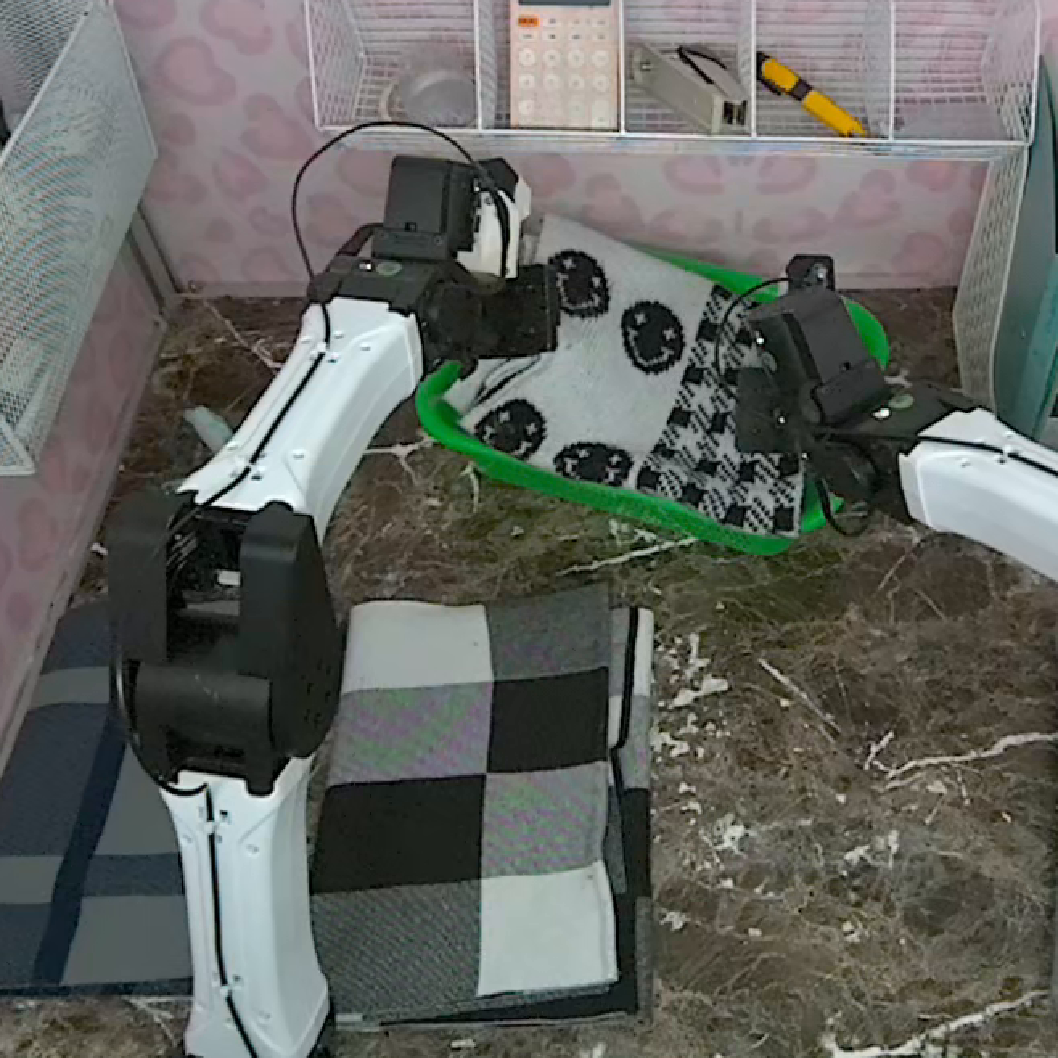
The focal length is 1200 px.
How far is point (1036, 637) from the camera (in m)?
0.98
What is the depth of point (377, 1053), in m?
0.79
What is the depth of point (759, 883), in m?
0.86
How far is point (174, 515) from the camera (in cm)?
55.8
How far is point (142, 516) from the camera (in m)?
0.56
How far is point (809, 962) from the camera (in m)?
0.82
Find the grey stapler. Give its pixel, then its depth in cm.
(716, 100), 91.3 cm
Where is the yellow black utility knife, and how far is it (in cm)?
(827, 111), 99.2 cm
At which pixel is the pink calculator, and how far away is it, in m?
(565, 21), 0.964 m
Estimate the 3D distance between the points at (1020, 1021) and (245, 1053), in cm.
48.9
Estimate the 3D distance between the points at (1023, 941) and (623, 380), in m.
0.51
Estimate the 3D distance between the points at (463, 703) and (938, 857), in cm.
36.9
